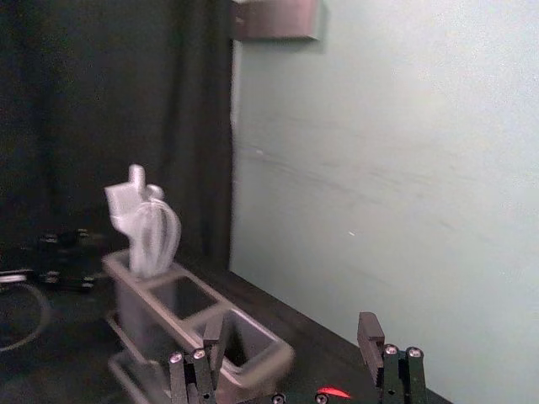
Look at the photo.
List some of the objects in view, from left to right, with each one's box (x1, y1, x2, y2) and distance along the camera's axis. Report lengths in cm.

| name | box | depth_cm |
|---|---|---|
| gray plastic organizer | [103, 250, 294, 404] | 29.9 |
| white charger with cable | [104, 165, 181, 278] | 33.4 |
| metal wall box | [232, 0, 322, 40] | 84.0 |

